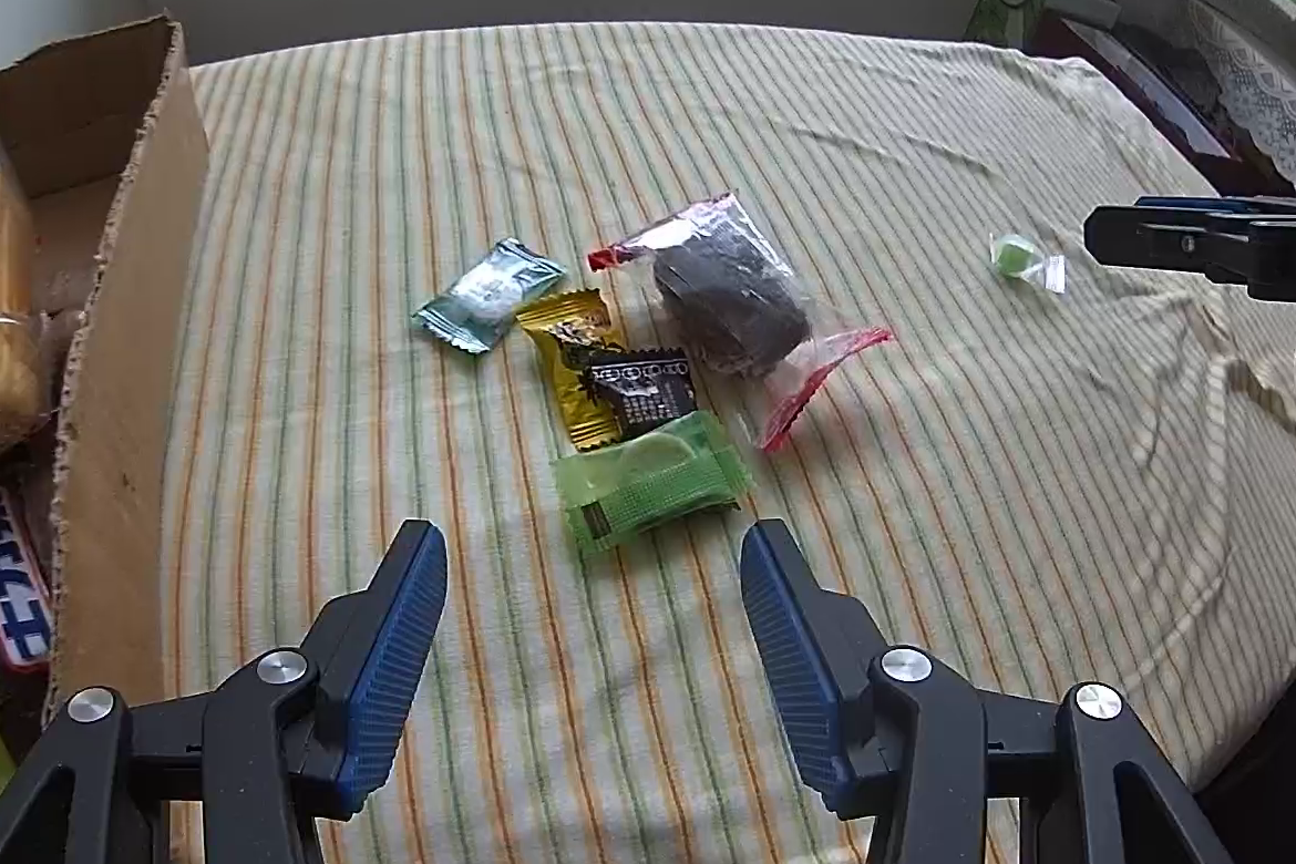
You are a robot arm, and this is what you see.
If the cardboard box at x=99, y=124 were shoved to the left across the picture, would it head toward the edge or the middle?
The edge
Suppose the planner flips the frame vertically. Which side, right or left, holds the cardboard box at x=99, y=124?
Left
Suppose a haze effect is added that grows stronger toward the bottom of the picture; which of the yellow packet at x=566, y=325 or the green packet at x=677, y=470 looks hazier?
The green packet
